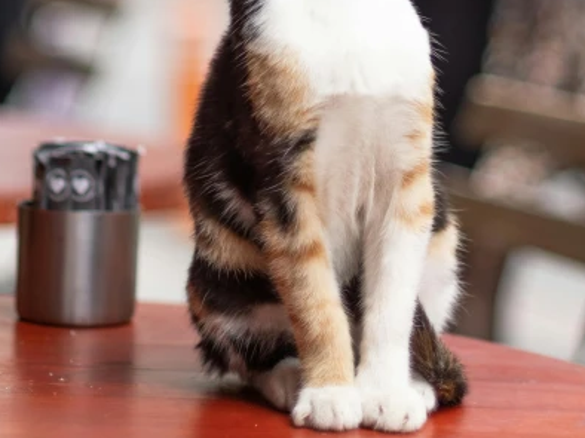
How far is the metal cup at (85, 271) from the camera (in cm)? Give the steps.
Edge pixels: (78, 210), (78, 327)
Physical size ≈ 10.8 cm
Size in the image = 327 − 210 = 117 px
Focal length ≈ 3120 px
Depth = focal length × physical size ÷ size in the image = 3120 × 10.8 ÷ 117 = 288.0 cm
